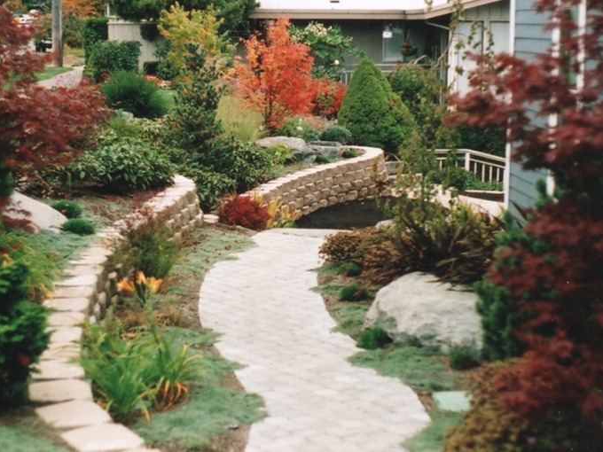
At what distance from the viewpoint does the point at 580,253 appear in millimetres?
4658

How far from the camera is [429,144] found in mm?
9545

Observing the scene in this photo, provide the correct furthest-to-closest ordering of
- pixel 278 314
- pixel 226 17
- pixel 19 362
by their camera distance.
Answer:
1. pixel 226 17
2. pixel 278 314
3. pixel 19 362

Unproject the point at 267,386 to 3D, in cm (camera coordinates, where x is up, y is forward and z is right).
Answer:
(-118, 707, -25)

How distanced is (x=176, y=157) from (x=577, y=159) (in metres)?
11.3

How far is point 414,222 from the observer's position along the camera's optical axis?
9.11m

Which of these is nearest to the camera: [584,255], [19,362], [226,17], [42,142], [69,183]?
[584,255]

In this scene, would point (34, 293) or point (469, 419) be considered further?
point (34, 293)

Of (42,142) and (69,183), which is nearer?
(42,142)

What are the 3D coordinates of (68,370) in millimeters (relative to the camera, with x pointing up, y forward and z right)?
(-977, 6476, -1569)

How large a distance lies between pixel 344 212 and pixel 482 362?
10767mm

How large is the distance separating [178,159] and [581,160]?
37.2 ft

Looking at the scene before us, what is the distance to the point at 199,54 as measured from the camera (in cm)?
1578

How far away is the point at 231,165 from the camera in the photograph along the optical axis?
15889 mm

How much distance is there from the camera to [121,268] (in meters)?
9.41

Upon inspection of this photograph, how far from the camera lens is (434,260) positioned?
8.77 metres

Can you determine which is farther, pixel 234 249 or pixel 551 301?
pixel 234 249

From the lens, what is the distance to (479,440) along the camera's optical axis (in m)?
4.87

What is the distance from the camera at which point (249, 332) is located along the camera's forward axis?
28.4 feet

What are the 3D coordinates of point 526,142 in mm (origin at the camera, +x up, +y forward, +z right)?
(405, 4706, 1087)

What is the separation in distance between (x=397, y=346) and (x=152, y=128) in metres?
9.28

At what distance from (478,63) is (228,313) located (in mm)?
4708

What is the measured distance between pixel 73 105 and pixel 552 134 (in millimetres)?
4610
